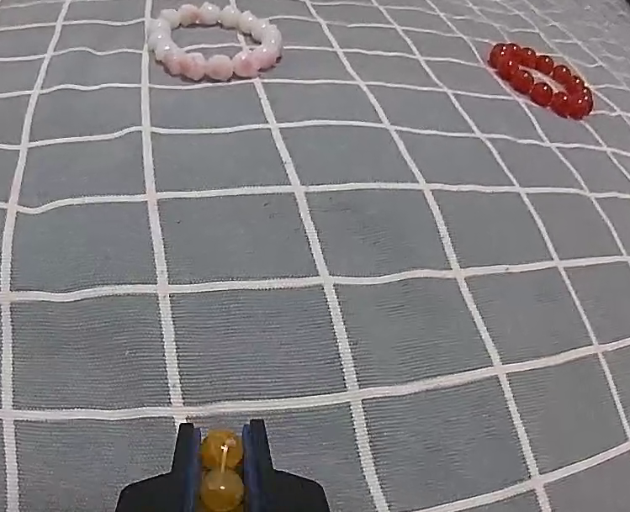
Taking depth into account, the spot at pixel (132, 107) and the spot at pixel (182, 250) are 3.2 inches apart.
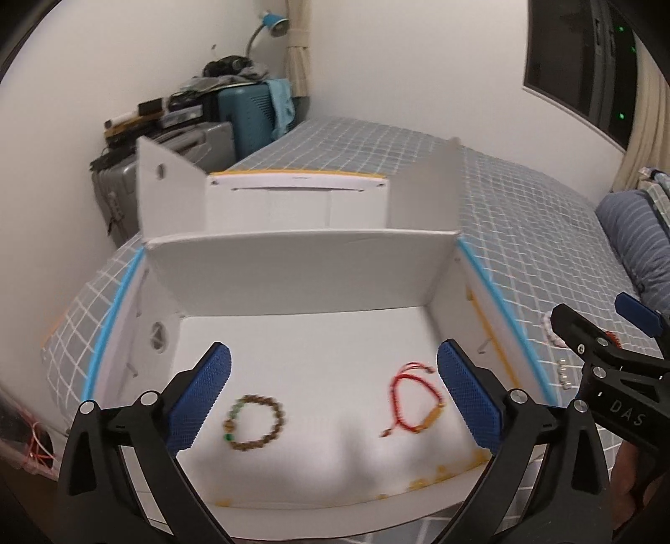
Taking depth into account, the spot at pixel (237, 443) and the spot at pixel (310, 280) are 7.2 inches apart.
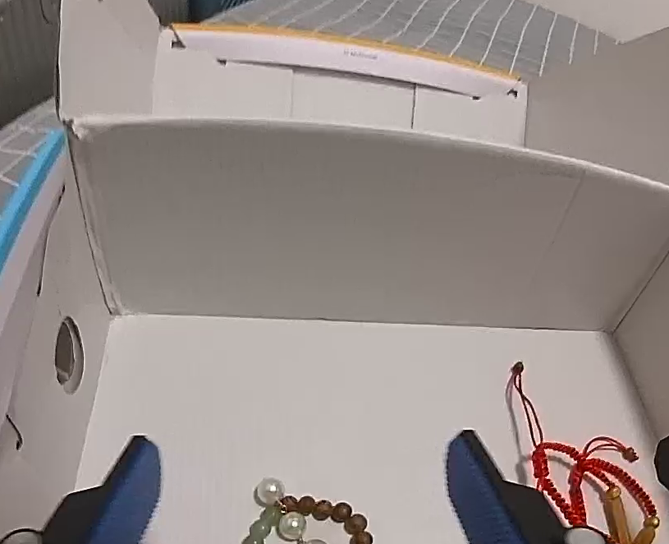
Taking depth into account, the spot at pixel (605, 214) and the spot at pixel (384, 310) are 5.3 inches apart.
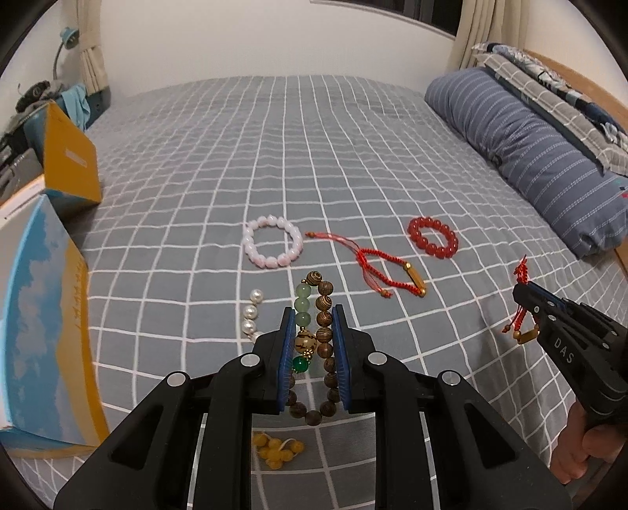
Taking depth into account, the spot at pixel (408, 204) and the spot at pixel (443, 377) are 12.5 inches apart.
